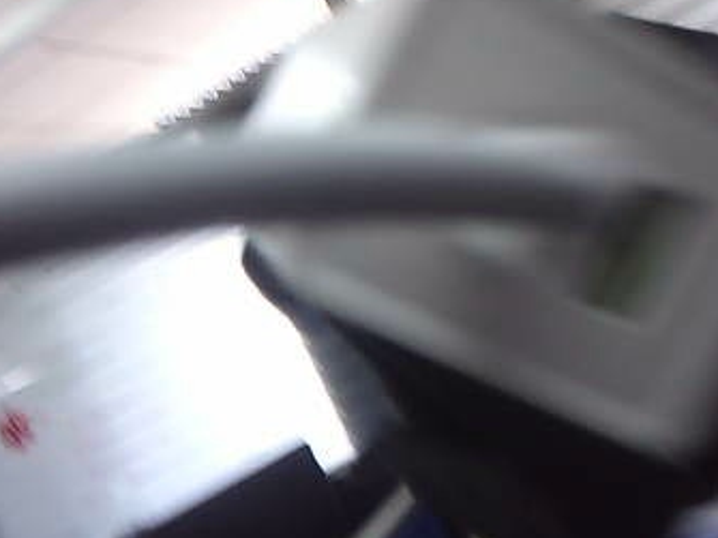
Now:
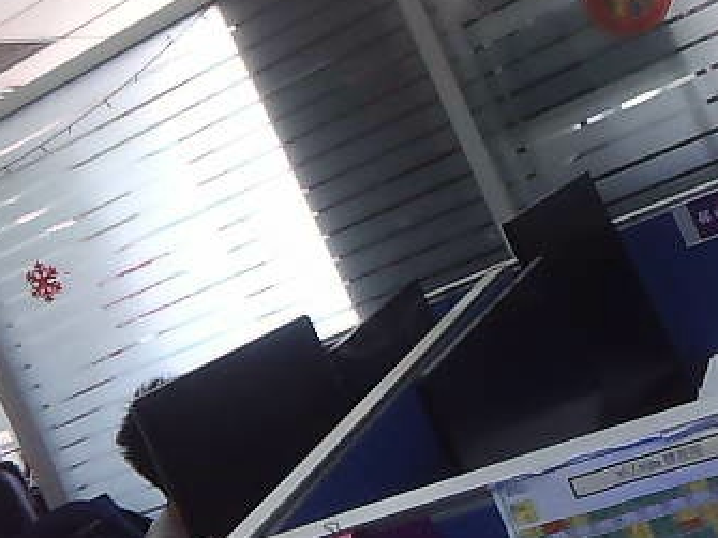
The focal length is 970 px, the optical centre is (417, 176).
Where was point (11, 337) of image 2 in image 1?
out of view
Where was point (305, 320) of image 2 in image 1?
[306, 450]
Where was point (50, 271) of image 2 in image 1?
[23, 420]
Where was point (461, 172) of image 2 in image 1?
hidden
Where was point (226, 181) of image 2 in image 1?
[211, 316]
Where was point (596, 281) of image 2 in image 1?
hidden
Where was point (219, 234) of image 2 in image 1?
[205, 373]
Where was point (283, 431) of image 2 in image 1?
out of view
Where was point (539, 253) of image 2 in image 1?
hidden
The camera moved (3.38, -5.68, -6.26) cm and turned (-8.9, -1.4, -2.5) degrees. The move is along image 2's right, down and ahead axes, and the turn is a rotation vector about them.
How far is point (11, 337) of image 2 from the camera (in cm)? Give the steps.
Same point in image 1: out of view, so can't triangulate
Depth: about 239.3 cm
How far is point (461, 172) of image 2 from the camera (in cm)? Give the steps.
Same point in image 1: hidden, so can't triangulate
Depth: about 199.5 cm
